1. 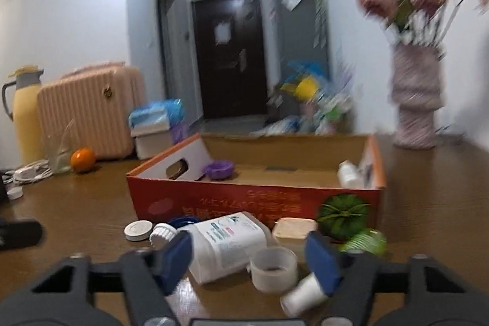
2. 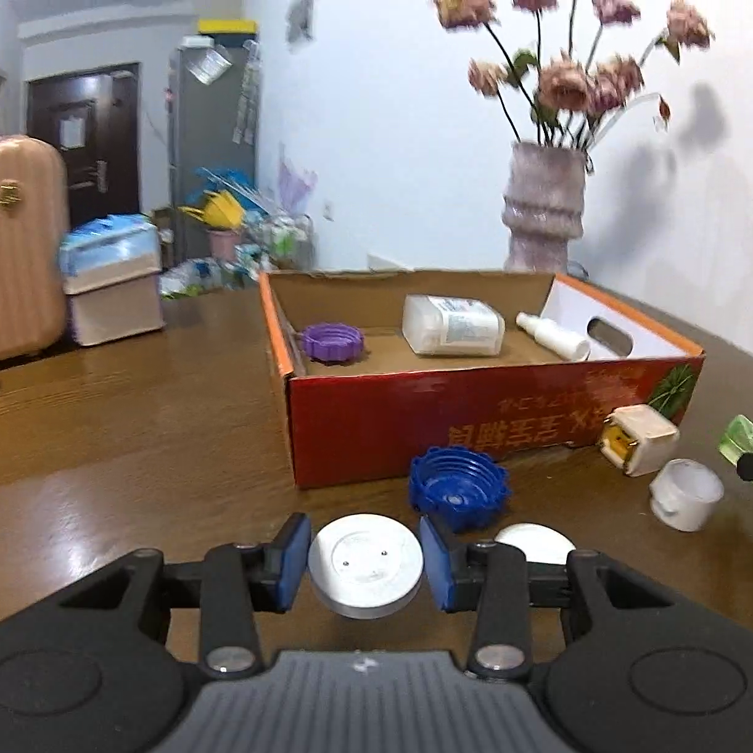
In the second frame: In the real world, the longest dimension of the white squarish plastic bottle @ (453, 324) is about 9.7 cm.
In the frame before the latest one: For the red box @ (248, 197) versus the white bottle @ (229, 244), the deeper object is the red box.
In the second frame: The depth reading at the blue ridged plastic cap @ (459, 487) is 23.1 cm.
